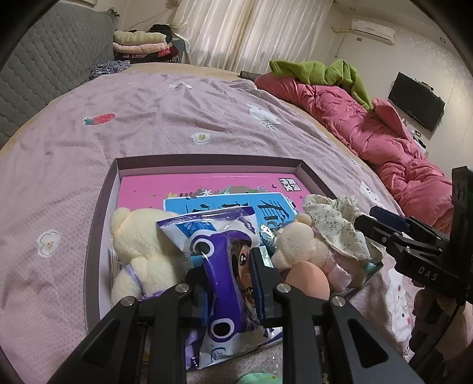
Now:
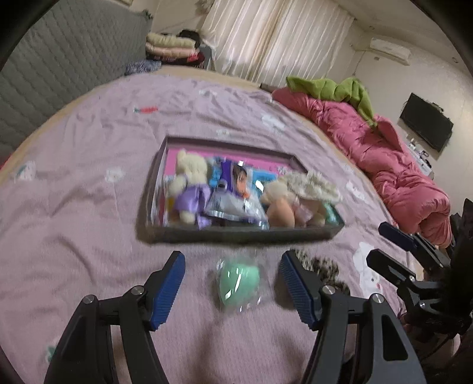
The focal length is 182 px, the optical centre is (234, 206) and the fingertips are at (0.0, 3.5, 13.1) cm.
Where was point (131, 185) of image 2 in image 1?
[69, 260]
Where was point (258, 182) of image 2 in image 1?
[264, 227]
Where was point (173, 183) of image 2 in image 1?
[116, 286]
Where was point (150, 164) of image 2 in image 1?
[93, 216]
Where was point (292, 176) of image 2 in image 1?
[318, 209]
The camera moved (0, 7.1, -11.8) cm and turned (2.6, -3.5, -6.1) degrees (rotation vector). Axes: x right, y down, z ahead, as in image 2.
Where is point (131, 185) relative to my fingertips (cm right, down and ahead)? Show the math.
In image 1: (69, 260)
Lens distortion: too large to triangulate
Estimated depth ≈ 23.8 cm
Right of the camera ≈ -15.4 cm
Down from the camera ≈ -3.1 cm
Offset = (right, down, depth) − fingertips = (-15.4, -3.1, 23.8) − (0.0, 3.5, 13.1) = (-15.4, -6.6, 10.7) cm
Would the fingertips close on that exact spot? no
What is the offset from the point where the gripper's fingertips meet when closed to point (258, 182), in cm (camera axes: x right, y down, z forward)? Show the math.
In image 1: (264, 227)
Lens distortion: small
With the camera's turn undone = (264, 227) rotated by (-2.6, 3.5, 6.1) degrees = (273, 239)
Shift in y = 239 − 182 = 57 px
Pixels from centre = 239 − 206 = 33 px
Depth = (focal length × move down − pixels from centre × move ahead) ÷ shift = (182 × 7.1 − 33 × (-11.8)) ÷ 57 = (1292.2 − (-389.4)) ÷ 57 = 1681.6 ÷ 57 = 29.5 cm
Right of the camera = (x − centre x) × depth ÷ focal length = (258 − 234) × 29.5 ÷ 182 = 3.9 cm
Down from the camera = (y − centre y) × depth ÷ focal length = (182 − 206) × 29.5 ÷ 182 = -3.9 cm
Offset = (right, down, depth) − fingertips = (3.9, -3.9, 29.5) − (0.0, 3.5, 13.1) = (3.9, -7.4, 16.4) cm
Would the fingertips close on that exact spot? no
